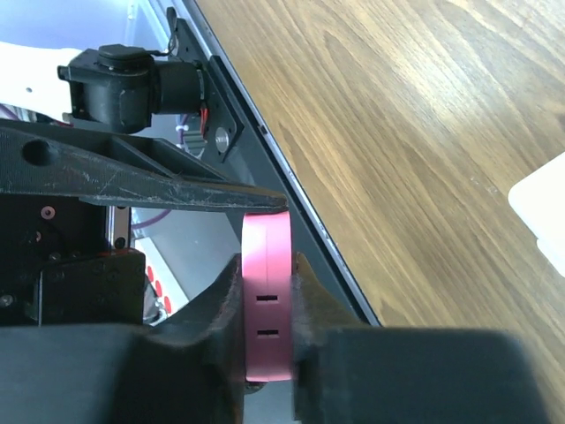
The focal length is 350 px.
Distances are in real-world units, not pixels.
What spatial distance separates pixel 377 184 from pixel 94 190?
200mm

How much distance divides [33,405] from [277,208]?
10.1cm

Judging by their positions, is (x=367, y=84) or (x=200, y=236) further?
(x=200, y=236)

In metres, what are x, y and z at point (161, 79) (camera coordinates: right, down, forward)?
(-0.135, -0.150, 0.384)

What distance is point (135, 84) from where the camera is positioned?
35.4 cm

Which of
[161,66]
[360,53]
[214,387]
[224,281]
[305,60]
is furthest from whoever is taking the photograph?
[161,66]

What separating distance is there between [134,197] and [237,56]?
12.18 inches

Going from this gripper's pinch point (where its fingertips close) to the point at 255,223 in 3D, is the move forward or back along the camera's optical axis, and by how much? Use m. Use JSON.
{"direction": "back", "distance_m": 0.028}

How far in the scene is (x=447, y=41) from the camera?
0.201 meters

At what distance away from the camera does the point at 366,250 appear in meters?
0.283

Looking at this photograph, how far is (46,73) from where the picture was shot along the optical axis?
335 mm

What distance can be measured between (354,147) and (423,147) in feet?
0.194

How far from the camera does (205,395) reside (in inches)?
2.40

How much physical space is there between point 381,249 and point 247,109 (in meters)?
0.212

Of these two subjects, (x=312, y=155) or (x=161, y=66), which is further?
(x=161, y=66)

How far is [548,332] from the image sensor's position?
0.188m

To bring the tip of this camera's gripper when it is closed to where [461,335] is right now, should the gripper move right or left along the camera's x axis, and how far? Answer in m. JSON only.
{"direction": "right", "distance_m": 0.023}

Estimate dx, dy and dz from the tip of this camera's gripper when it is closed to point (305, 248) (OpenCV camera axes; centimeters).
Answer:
(2.7, 1.4, 19.4)

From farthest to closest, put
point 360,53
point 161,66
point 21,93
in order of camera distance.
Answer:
point 161,66 > point 21,93 > point 360,53

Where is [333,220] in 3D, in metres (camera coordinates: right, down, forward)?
(0.043, 0.005, 0.307)

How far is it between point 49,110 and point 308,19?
10.64 inches

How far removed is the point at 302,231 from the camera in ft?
1.126

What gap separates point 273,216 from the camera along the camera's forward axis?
124 millimetres

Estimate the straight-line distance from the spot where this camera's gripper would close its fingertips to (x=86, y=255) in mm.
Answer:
86

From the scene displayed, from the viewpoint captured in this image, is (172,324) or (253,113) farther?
(253,113)

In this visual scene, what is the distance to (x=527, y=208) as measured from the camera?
6.22 inches

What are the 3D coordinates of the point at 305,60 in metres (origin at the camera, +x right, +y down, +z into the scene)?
(0.019, -0.131, 0.296)
